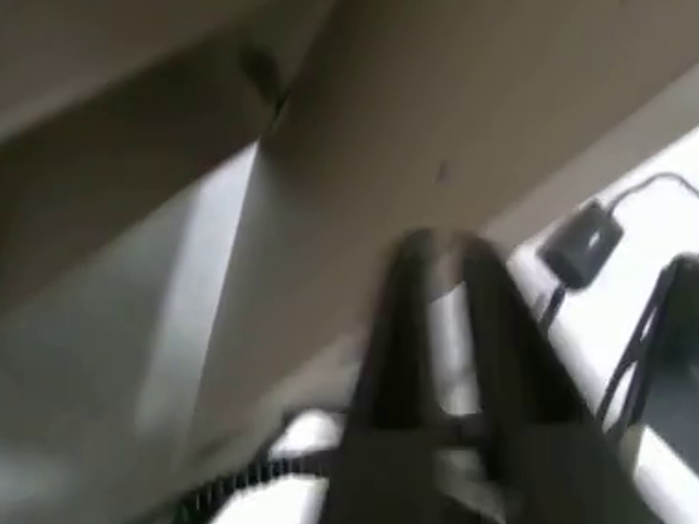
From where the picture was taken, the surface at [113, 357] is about 71.0cm away.
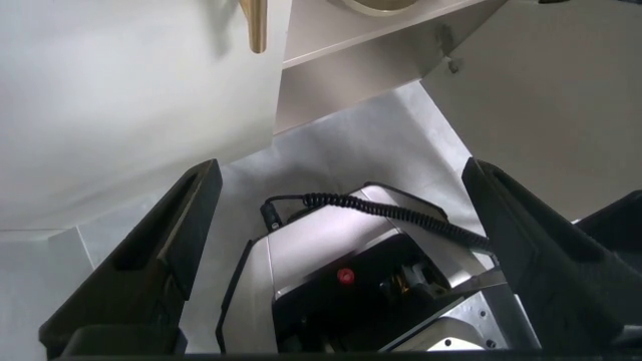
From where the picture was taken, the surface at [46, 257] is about 54.3cm away.
